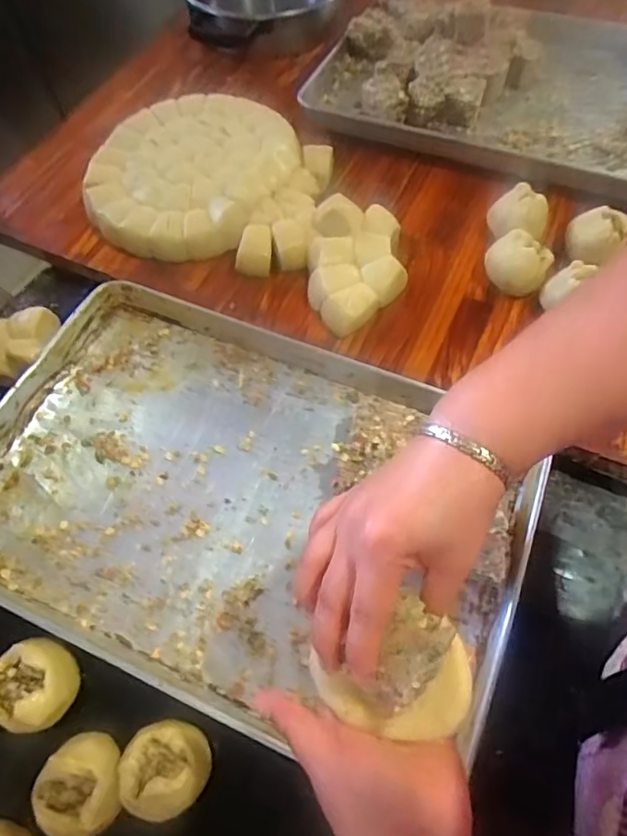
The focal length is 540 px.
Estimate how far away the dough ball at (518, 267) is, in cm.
69.4
